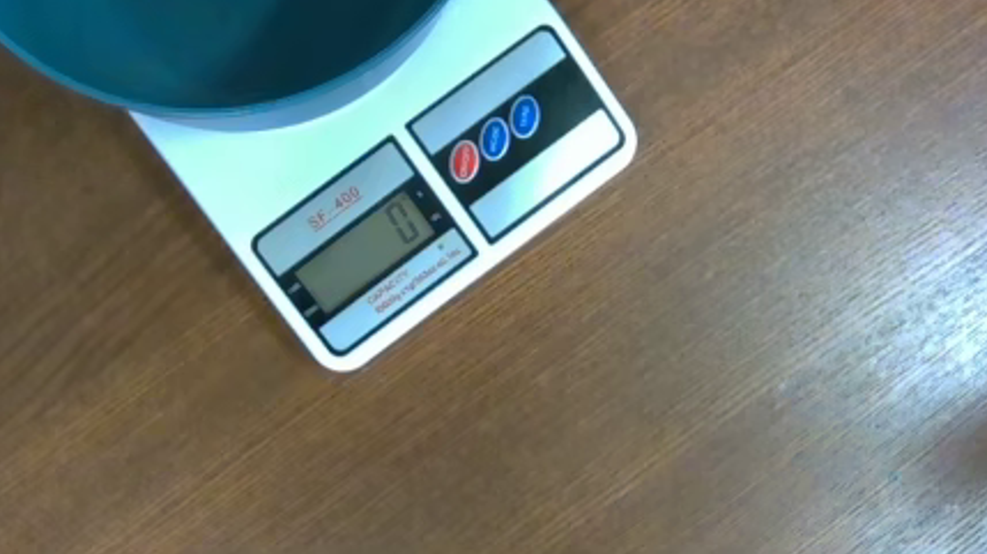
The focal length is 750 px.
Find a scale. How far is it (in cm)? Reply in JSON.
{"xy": [373, 201], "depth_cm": 28.3}
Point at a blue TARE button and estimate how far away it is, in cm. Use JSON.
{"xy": [523, 109], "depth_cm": 28.5}
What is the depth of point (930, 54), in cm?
31.0
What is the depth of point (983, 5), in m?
0.311
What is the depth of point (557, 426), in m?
0.303
